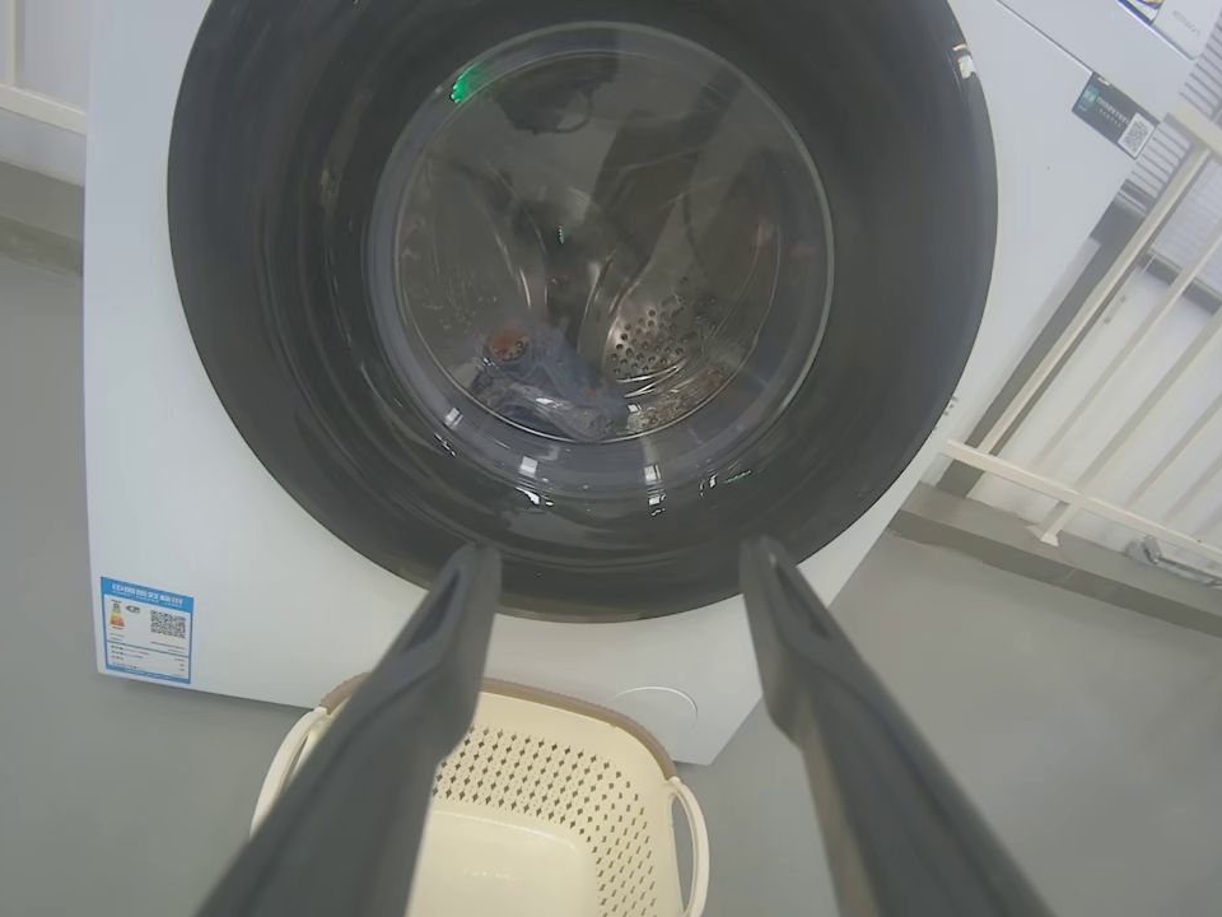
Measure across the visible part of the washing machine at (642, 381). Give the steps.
Real size ~ 61.8 cm
Edge pixels: (85, 381), (997, 381)
Apparent size = 997 - 85 = 912 px
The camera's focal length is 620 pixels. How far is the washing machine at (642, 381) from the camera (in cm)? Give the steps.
Depth = focal length * real size / apparent size = 620 * 61.8 / 912 = 42.0 cm
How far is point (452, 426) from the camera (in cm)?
43.9
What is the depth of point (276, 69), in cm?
28.9
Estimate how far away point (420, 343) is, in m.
0.41
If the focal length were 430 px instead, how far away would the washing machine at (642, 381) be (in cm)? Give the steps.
Depth = focal length * real size / apparent size = 430 * 61.8 / 912 = 29.1 cm
